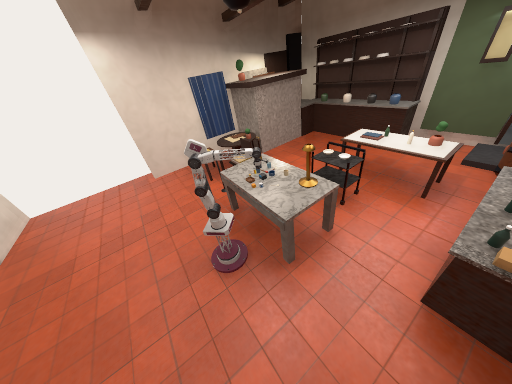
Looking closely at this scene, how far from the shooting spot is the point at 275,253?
265.8 cm

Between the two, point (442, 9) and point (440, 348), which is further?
point (442, 9)

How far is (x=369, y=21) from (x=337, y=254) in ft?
19.790

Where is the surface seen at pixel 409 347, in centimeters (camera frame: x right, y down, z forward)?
(140.0, 141.8, 163.9)

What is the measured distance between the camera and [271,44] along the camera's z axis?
580.4 cm

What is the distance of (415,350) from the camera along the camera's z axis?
5.308 feet

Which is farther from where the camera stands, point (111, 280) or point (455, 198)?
point (455, 198)

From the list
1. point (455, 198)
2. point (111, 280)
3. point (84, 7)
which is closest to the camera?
point (111, 280)

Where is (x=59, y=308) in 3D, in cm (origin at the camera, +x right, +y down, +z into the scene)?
(-270.7, 160.5, 247.6)

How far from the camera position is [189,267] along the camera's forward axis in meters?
2.690

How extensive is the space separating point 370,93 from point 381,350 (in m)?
5.832

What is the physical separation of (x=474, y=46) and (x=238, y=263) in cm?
598.5

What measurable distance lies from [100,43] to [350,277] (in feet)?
20.433

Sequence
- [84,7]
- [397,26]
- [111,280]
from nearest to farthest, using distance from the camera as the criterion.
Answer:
[111,280], [84,7], [397,26]

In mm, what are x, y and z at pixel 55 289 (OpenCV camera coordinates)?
(-3054, 1485, 2738)

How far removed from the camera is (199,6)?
4.407 metres

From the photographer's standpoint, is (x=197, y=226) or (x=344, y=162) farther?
(x=197, y=226)

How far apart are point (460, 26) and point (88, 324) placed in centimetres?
791.7

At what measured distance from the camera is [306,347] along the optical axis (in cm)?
174.9

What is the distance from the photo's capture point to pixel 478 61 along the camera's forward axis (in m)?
3.528

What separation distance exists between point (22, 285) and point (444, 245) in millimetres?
6316

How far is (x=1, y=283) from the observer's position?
2.999m

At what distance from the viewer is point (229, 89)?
560.6cm
